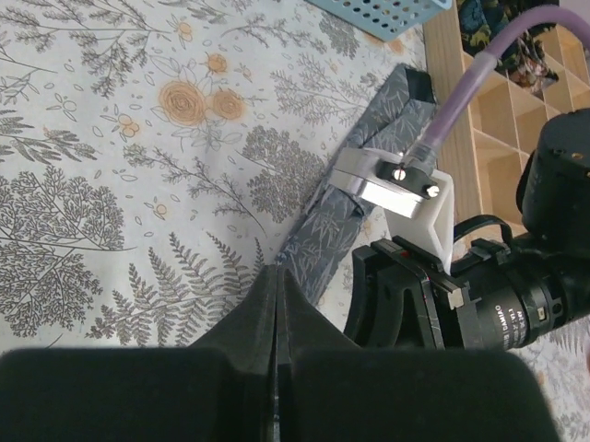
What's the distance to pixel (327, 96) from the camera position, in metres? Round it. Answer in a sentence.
Its depth is about 0.42m.

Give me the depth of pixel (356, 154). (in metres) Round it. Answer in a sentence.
That's 0.20m.

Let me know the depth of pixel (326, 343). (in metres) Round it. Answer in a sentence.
It's about 0.08m away.

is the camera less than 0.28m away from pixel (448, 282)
Yes.

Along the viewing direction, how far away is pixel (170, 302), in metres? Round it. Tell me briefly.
0.28m or so.

